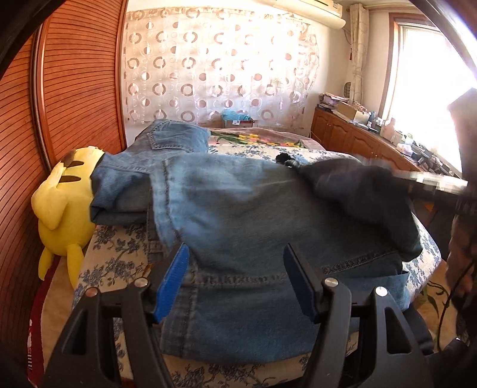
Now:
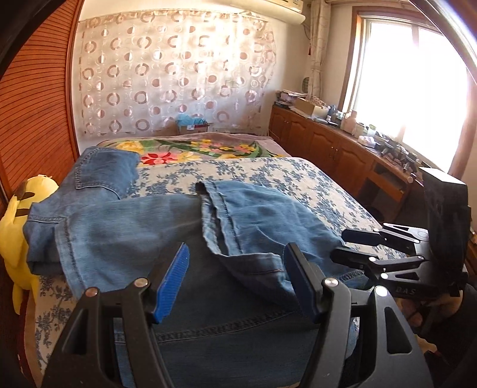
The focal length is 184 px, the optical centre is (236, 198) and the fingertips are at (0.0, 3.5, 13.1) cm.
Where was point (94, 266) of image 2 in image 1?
[186, 210]
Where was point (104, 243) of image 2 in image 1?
[201, 188]
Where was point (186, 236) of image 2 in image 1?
[278, 192]
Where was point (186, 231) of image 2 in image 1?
[278, 188]
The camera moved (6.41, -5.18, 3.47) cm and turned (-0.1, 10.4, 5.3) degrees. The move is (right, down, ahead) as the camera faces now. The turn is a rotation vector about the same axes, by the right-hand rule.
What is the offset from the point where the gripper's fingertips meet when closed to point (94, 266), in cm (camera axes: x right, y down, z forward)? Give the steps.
In image 1: (186, 210)
Lens distortion: too large to triangulate
Depth: about 13.4 cm
Right of the camera: about -14.5 cm
Down from the camera: about 6.9 cm
From the fingertips = (right, down, depth) - fingertips = (-14.5, 6.9, 13.4) - (0.0, 3.5, 13.1) = (-14.5, 3.4, 0.3) cm
Would the fingertips close on that exact spot? no
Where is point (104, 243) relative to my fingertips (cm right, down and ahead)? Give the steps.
In image 1: (201, 188)
Lens distortion: too large to triangulate
Depth: about 15.0 cm
Right of the camera: about -13.7 cm
Down from the camera: about 4.6 cm
From the fingertips = (right, down, depth) - fingertips = (-13.7, 4.6, 15.0) - (0.0, 3.5, 13.1) = (-13.7, 1.1, 1.9) cm
Would the fingertips close on that exact spot? no
